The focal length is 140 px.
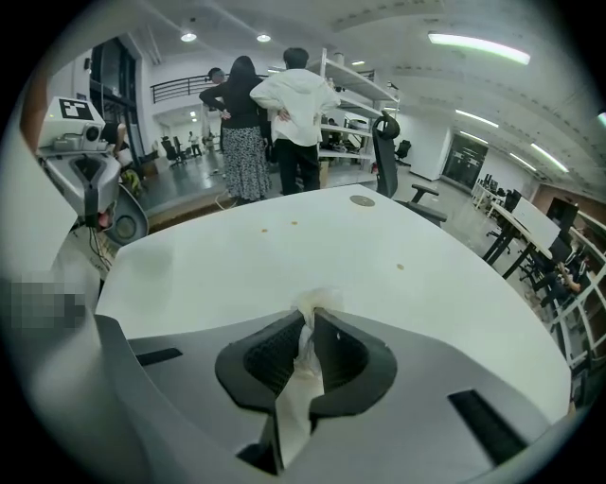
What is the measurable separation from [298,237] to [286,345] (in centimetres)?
13.7

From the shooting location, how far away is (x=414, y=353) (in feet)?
0.307

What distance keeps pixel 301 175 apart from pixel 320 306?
5.100ft

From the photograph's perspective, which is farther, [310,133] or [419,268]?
[310,133]

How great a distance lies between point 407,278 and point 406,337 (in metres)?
0.071

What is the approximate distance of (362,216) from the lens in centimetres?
25.4

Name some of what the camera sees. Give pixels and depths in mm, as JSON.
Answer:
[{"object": "tissue", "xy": [308, 352], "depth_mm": 96}]

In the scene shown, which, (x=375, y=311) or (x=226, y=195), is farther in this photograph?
(x=226, y=195)

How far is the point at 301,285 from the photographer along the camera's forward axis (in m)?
0.141

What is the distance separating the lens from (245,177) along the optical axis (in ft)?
4.049

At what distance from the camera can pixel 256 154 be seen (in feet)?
3.753

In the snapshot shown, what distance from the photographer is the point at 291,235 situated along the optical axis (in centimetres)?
20.0

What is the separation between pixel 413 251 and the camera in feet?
0.612

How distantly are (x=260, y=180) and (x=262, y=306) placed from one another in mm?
1433

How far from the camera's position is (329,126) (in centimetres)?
150.3

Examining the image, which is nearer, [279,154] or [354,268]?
[354,268]

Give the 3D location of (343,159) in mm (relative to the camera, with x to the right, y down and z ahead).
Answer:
(934, -2318, 3647)

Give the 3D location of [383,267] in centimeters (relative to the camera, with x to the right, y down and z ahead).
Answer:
(9.1, 3.1, 16.3)
